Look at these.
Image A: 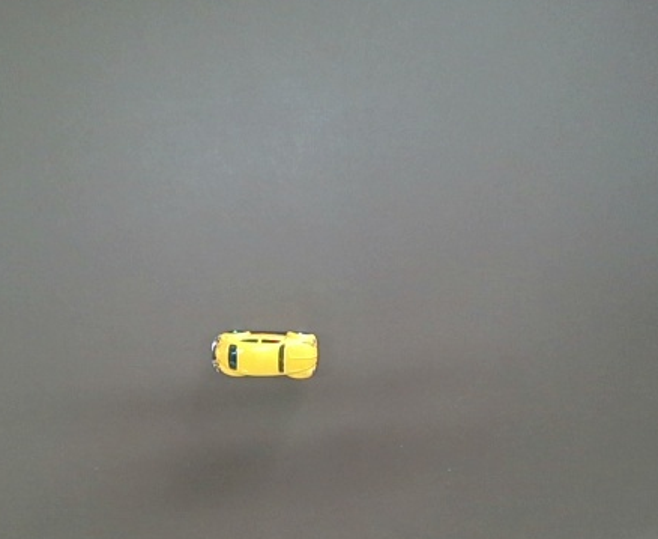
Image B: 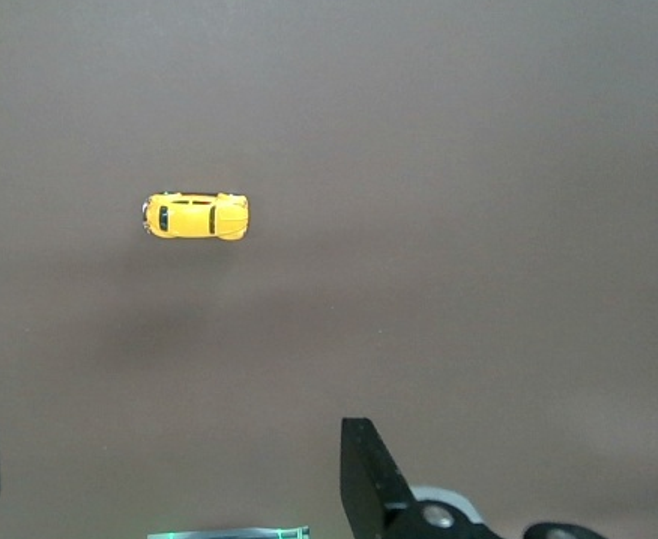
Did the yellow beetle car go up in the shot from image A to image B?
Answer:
yes
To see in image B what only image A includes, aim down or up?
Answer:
up
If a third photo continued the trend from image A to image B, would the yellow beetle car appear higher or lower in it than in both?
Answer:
higher
